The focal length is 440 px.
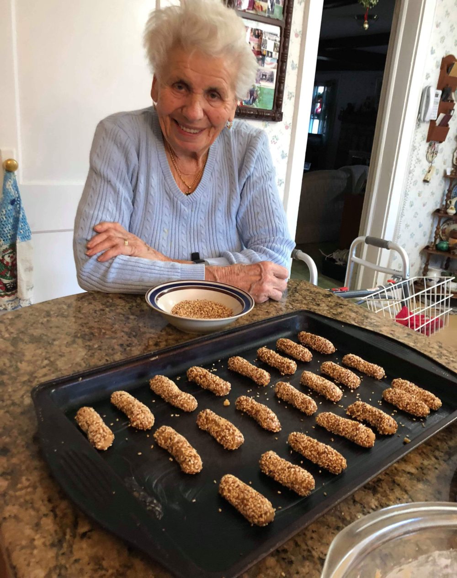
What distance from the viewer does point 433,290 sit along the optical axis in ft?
11.8

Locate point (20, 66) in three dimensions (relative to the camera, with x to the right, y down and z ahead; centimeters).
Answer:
(-78, -83, 166)

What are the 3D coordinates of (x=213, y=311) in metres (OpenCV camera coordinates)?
(-0.04, 0.05, 1.07)

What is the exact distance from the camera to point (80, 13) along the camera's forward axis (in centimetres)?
174

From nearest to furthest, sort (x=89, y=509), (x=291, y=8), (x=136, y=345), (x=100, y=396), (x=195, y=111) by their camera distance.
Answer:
(x=89, y=509) → (x=100, y=396) → (x=136, y=345) → (x=195, y=111) → (x=291, y=8)

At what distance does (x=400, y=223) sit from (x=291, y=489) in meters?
3.35

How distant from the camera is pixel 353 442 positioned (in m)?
0.71

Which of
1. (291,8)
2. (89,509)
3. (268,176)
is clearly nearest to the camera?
(89,509)

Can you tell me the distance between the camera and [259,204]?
4.82 feet

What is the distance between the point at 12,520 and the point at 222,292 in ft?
2.33

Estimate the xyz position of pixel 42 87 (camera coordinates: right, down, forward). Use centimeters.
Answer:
(-73, -79, 173)

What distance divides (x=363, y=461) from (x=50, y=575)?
0.45 m

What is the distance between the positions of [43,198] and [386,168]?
252 cm

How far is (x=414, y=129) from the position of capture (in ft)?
11.0

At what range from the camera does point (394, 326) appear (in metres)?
1.16

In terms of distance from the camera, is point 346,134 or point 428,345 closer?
point 428,345

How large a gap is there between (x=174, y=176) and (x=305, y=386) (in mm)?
850

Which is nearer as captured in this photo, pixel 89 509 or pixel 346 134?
pixel 89 509

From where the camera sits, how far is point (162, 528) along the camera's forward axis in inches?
19.4

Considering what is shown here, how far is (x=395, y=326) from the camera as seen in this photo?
116 centimetres

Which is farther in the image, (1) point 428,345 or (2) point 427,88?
(2) point 427,88

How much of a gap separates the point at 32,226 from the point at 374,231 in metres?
2.56

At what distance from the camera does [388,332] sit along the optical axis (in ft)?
3.67
